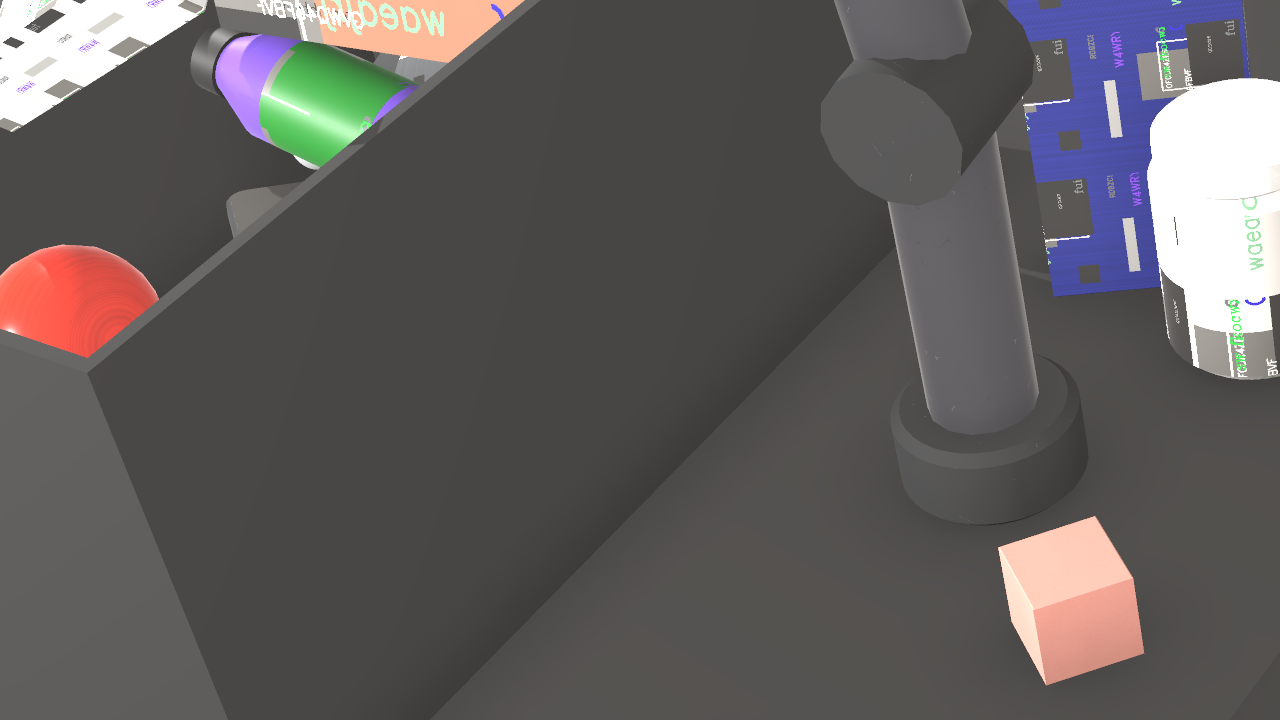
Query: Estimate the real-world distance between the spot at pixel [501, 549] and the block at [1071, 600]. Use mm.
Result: 216 millimeters.
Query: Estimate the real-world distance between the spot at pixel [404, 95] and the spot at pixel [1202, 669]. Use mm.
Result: 398 millimeters.
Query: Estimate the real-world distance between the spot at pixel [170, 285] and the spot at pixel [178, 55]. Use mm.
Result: 106 millimeters.
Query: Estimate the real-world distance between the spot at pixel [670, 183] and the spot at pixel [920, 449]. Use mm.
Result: 140 millimeters.
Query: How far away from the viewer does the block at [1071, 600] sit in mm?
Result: 989 millimeters.
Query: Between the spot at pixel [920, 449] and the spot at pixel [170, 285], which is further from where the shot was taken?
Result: The spot at pixel [170, 285].
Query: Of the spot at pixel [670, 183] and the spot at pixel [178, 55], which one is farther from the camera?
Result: The spot at pixel [178, 55].
